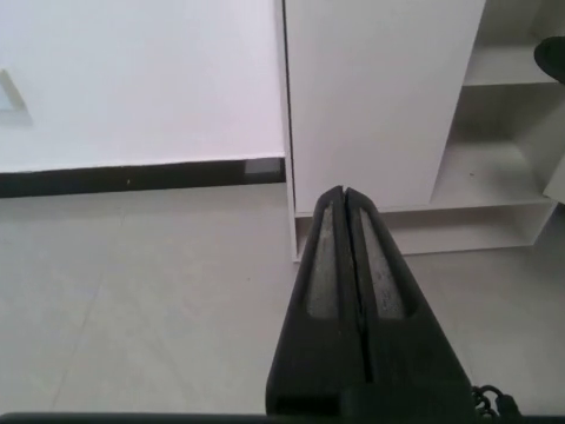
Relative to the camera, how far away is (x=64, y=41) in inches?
20.45

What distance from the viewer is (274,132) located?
2.012ft

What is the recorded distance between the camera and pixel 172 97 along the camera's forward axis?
57.0 cm

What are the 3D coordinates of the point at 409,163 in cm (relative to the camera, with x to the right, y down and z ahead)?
(14.5, -5.6, 43.1)

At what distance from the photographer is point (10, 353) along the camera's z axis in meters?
0.485

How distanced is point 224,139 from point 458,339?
445 mm

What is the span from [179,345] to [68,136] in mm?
365

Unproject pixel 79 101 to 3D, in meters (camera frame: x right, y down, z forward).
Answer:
(-0.291, -0.158, 0.571)

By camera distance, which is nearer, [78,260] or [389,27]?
[389,27]

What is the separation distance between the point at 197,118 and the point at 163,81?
68 millimetres

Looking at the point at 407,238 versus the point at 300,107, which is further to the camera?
the point at 407,238

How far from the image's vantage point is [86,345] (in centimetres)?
48.6

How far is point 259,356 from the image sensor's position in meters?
0.461

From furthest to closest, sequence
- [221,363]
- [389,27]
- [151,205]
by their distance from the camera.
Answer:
[151,205] → [221,363] → [389,27]

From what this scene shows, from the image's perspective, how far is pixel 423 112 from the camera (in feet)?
1.274

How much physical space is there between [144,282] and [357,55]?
1.331 ft

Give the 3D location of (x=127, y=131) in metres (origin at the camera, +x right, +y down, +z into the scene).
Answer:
(-0.236, -0.123, 0.603)

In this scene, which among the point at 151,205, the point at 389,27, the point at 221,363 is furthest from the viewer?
the point at 151,205

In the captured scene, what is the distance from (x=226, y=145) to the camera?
2.052ft

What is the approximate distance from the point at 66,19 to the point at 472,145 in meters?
0.575

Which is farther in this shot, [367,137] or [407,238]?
[407,238]

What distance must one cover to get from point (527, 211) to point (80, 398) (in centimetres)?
62.9

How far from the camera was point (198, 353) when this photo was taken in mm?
468
